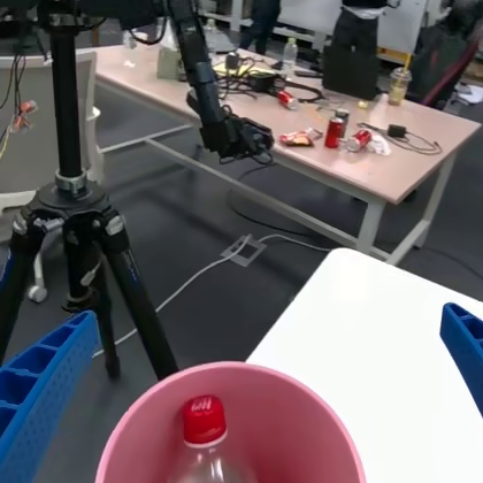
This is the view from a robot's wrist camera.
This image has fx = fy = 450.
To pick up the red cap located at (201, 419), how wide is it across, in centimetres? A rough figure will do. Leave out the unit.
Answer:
3
